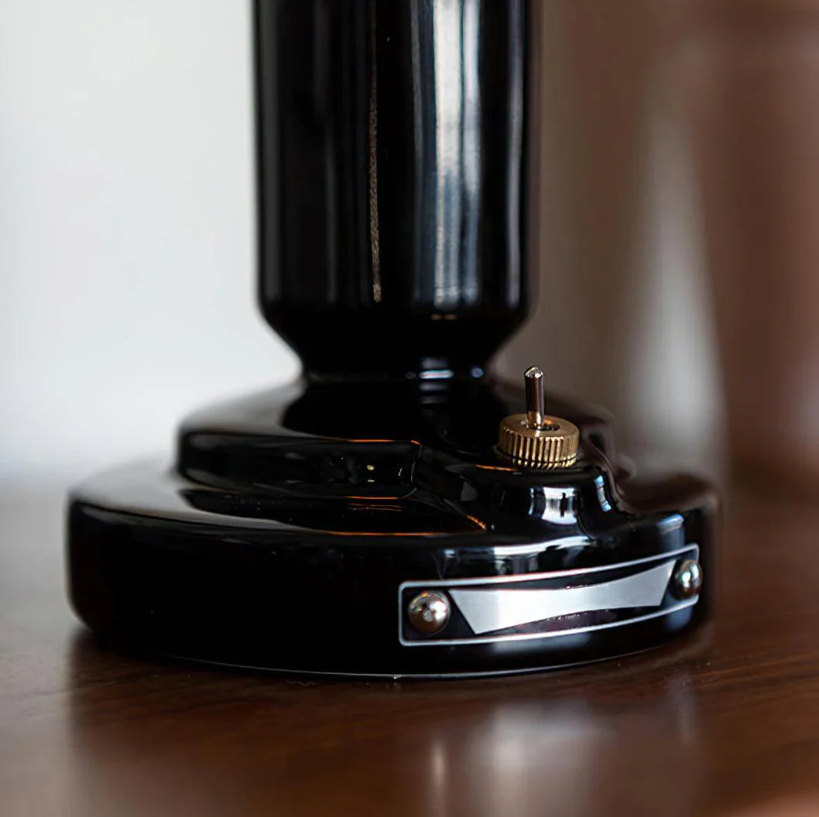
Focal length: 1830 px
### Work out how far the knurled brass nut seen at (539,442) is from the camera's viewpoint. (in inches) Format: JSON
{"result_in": 16.7}

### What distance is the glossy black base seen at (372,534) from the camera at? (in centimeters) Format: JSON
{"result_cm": 40.9}

